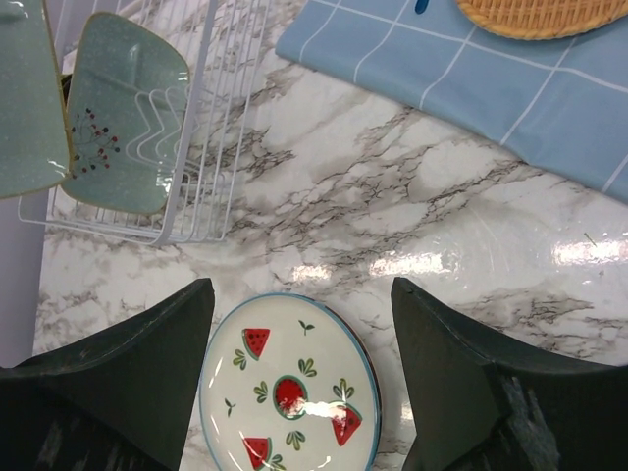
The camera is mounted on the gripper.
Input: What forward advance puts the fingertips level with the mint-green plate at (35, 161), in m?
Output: About 0.197 m, forward only.
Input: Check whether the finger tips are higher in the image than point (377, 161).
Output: No.
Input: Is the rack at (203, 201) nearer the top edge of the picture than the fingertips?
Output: Yes.
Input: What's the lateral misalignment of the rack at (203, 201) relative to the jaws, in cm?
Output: I'd say 13.8 cm left.
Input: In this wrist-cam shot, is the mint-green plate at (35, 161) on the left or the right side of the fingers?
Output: I'm going with left.
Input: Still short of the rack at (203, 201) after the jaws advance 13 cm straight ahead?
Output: Yes.
